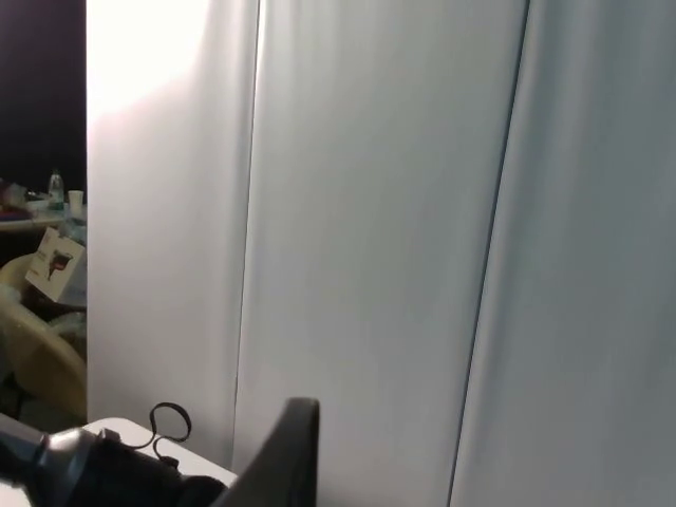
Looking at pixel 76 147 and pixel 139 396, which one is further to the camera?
pixel 76 147

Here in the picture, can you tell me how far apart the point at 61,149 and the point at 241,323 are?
76.95 inches

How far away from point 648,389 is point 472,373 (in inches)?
7.73

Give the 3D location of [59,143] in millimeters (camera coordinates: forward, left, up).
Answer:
(2627, 1120, 522)

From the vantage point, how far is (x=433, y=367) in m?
0.831

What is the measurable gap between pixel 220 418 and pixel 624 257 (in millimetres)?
716

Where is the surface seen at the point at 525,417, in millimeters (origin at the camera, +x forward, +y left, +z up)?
(769, -224, -173)

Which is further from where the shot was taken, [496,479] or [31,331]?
[31,331]

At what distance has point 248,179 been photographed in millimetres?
971

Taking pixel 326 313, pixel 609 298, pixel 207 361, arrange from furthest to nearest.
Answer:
pixel 207 361 → pixel 326 313 → pixel 609 298

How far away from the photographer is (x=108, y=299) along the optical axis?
48.70 inches

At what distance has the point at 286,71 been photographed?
0.885 meters

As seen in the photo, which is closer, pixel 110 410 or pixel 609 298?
pixel 609 298

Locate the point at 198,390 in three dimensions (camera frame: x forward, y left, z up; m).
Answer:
(1.130, 0.243, -0.207)

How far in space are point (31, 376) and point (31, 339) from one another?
0.127m

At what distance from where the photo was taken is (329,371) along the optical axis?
941mm

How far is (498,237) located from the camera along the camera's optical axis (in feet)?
2.447

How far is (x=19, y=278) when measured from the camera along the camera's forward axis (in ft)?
7.078

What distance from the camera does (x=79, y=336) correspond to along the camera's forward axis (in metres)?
1.972

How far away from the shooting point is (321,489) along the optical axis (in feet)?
3.259

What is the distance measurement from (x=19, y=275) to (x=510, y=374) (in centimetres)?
188.8

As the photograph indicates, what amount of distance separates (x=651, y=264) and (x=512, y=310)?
0.156 metres

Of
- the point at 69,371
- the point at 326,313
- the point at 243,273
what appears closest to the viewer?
the point at 326,313
